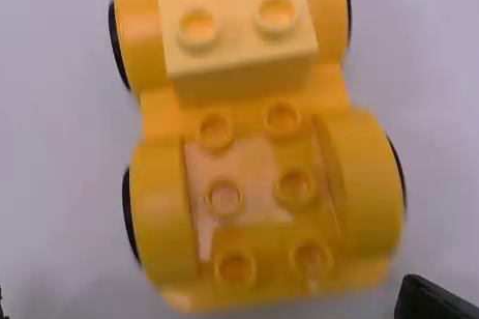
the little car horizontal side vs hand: right
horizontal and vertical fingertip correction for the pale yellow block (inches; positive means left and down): -0.3, -2.4
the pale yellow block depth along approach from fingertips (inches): 0.8
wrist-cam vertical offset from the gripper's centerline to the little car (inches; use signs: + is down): -1.5
